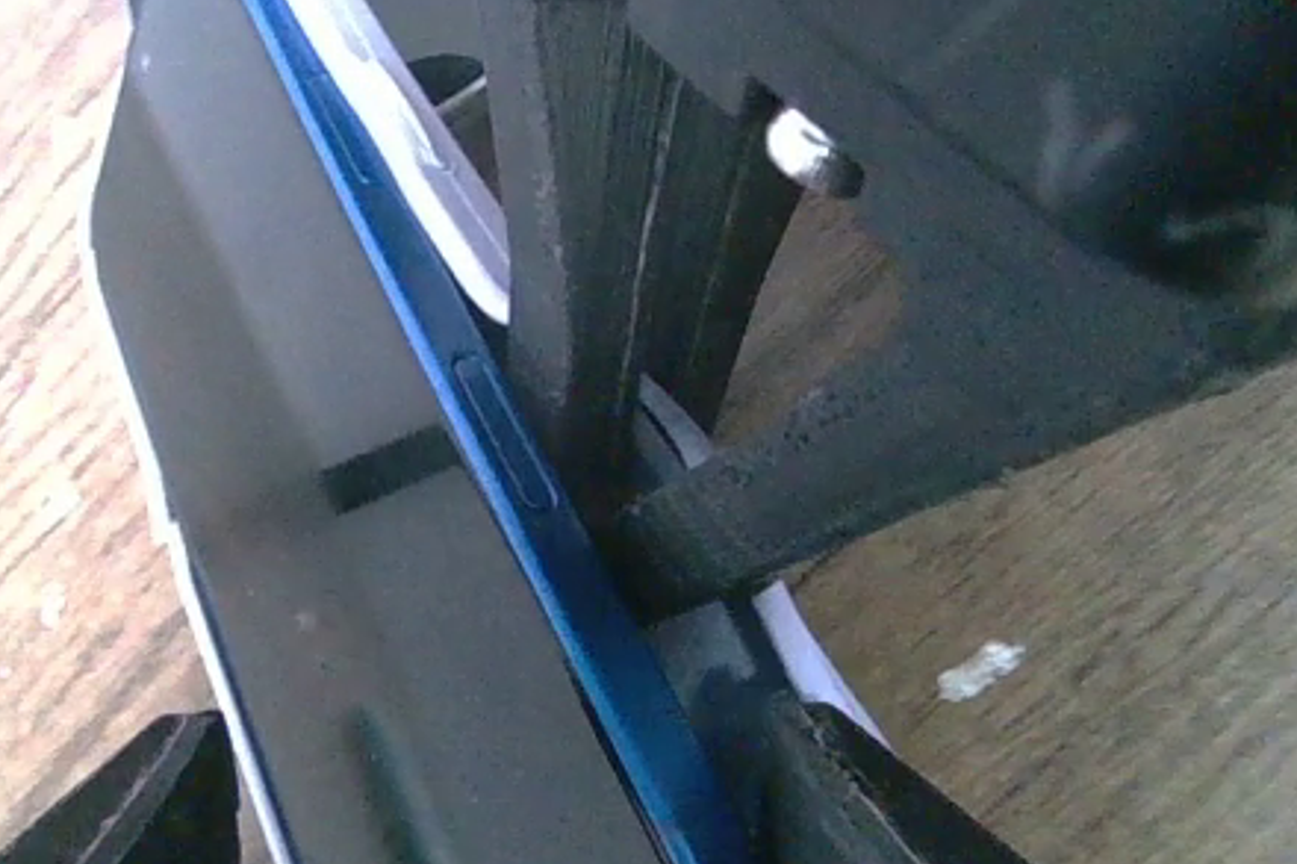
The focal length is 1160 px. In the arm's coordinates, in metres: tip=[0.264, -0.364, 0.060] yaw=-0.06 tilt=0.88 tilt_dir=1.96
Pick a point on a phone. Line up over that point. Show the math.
Phone: at (499, 821)
Where the gripper would land: (520, 778)
Error right in the image ≈ -0.005 m
Error up in the image ≈ -0.003 m
Image right, in the arm's axes = (cos(yaw), sin(yaw)) = (cos(-0.06), sin(-0.06)) = (0.998, -0.060)
Image up, in the arm's axes = (-sin(yaw), cos(yaw)) = (0.060, 0.998)
Move = error right × image right + error up × image up = -0.005 × (0.998, -0.060) + (-0.003) × (0.060, 0.998) = (-0.005, -0.003) m
New position = tip + move = (0.264, -0.364) + (-0.005, -0.003) = (0.259, -0.367) m
Length of the move = √((-0.005)² + (-0.003)²) = 0.006 m
Already lined up (within 0.02 m)? 0.006 < 0.02, so yes
